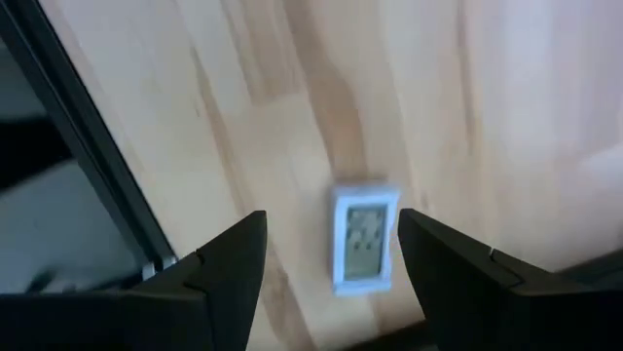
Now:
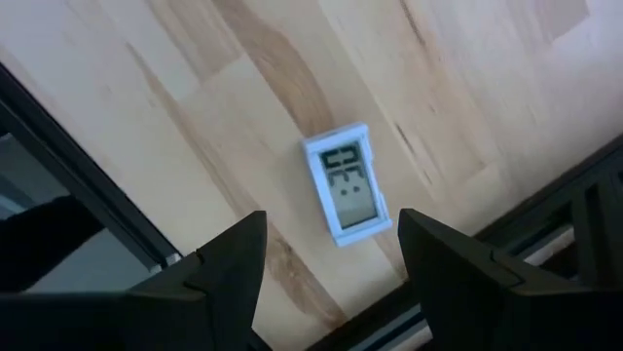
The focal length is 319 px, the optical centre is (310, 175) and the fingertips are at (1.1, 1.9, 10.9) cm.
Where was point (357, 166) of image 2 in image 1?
[376, 227]
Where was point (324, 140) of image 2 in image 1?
[357, 197]
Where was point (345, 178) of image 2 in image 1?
[361, 234]
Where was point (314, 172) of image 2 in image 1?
[337, 219]
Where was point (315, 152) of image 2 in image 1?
[345, 204]
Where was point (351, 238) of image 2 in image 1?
[350, 291]
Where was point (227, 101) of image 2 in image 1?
[271, 129]
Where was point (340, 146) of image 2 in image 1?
[369, 206]
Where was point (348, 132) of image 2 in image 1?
[382, 196]
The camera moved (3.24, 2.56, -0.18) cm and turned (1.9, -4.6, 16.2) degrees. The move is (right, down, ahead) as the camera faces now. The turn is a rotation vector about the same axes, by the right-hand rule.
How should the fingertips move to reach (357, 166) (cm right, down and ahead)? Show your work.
Match in image 1: (376, 227)
Lens distortion: small
With the camera's turn undone = (376, 227) rotated by (-1.9, 4.6, -16.2) degrees = (417, 214)
Shift in x = 417 - 357 = 60 px
Pixels from centre = 417 - 310 = 107 px
Depth = (focal length * move right - pixels from centre * move ahead) / shift = (319 * 3.24 - 107 * (-0.18)) / 60 = (1033.56 - (-19.26)) / 60 = 1052.82 / 60 = 17.5 cm
Right of the camera = (x - centre x) * depth / focal length = (357 - 310) * 17.5 / 319 = 2.6 cm
Down from the camera = (y - centre y) * depth / focal length = (166 - 175) * 17.5 / 319 = -0.5 cm
Offset = (right, down, depth) - fingertips = (2.6, -0.5, 17.5) - (1.1, 1.9, 10.9) = (1.5, -2.4, 6.6) cm
If I closed now, would that point be between the fingertips? no
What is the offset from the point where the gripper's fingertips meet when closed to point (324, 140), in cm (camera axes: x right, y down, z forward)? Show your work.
Match in image 1: (357, 197)
Lens distortion: small
With the camera's turn undone = (357, 197) rotated by (-1.9, 4.6, -16.2) degrees = (389, 190)
Shift in x = 389 - 324 = 65 px
Pixels from centre = 389 - 310 = 79 px
Depth = (focal length * move right - pixels from centre * move ahead) / shift = (319 * 3.24 - 79 * (-0.18)) / 65 = (1033.56 - (-14.22)) / 65 = 1047.78 / 65 = 16.1 cm
Right of the camera = (x - centre x) * depth / focal length = (324 - 310) * 16.1 / 319 = 0.7 cm
Down from the camera = (y - centre y) * depth / focal length = (140 - 175) * 16.1 / 319 = -1.8 cm
Offset = (right, down, depth) - fingertips = (0.7, -1.8, 16.1) - (1.1, 1.9, 10.9) = (-0.4, -3.7, 5.2) cm
If I closed now, would that point be between the fingertips? no
